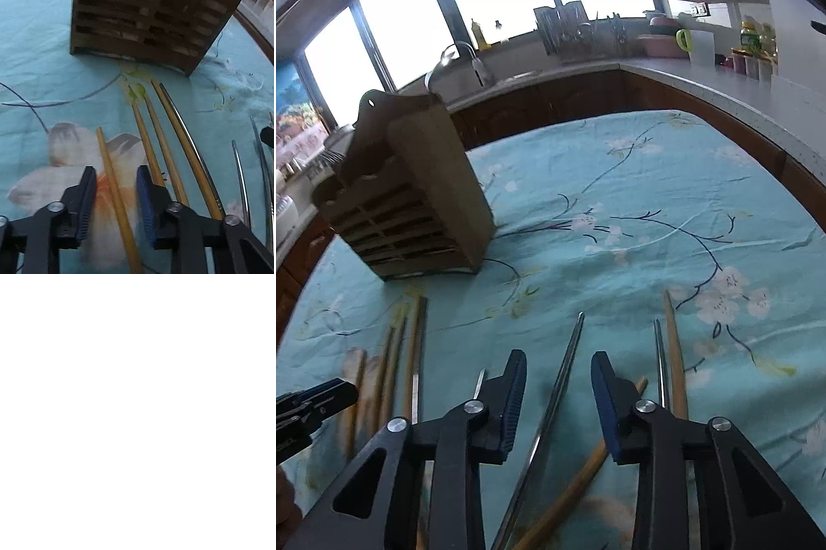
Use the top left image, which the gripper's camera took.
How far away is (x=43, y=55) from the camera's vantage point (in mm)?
160

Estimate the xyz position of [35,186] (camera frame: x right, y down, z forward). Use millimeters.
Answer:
(-65, 34, 111)

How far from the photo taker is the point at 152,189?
101mm

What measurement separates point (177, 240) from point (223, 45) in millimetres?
336

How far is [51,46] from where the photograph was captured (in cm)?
16.9

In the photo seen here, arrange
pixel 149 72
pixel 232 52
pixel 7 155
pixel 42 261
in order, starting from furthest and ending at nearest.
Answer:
pixel 232 52 > pixel 149 72 > pixel 7 155 > pixel 42 261

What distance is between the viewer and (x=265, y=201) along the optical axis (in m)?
0.169

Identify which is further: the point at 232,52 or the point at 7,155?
the point at 232,52

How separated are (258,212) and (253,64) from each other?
284 mm

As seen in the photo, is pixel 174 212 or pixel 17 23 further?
pixel 17 23

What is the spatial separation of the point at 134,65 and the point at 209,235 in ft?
0.562

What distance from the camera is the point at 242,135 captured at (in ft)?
0.652

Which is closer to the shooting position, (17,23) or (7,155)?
(7,155)

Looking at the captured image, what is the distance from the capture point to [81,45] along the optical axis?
168 millimetres

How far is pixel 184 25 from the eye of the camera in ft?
0.508

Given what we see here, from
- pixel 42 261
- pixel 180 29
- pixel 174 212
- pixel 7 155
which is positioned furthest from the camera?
pixel 180 29

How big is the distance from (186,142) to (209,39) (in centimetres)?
10.7

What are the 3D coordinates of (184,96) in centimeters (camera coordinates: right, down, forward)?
(4.9, -4.1, 19.3)

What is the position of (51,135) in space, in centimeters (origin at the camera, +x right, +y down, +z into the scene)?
(-6.1, -0.1, 13.0)

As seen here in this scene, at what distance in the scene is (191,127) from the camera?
17.7cm

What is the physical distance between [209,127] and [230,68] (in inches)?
5.61

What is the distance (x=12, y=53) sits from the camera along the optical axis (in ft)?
0.492

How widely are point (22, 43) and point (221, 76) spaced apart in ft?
0.823
